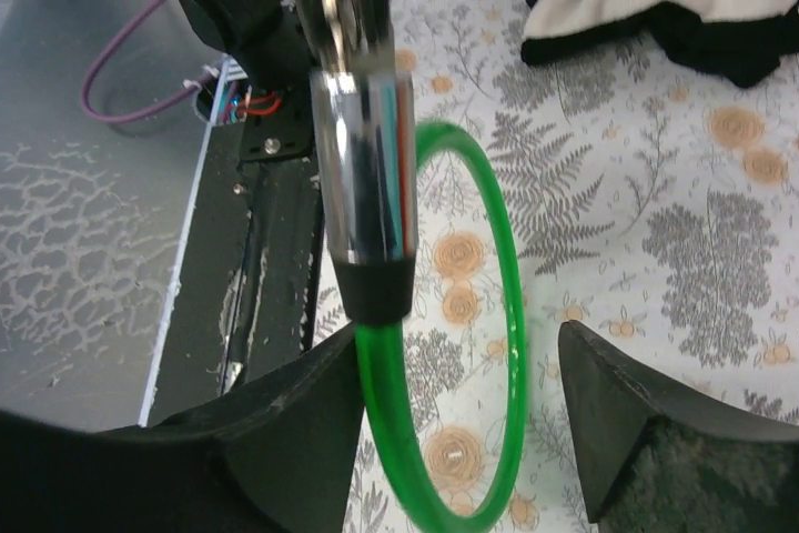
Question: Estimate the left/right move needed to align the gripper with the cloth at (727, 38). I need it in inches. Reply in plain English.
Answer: My estimate is 7.7 inches to the right.

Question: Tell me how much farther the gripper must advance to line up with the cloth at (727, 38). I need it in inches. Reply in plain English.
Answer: 11.2 inches forward.

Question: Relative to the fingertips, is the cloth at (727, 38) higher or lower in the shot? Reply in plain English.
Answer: The cloth at (727, 38) is higher in the shot.

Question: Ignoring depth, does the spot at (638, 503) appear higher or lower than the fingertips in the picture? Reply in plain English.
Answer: In the picture, the spot at (638, 503) appears lower than the fingertips.

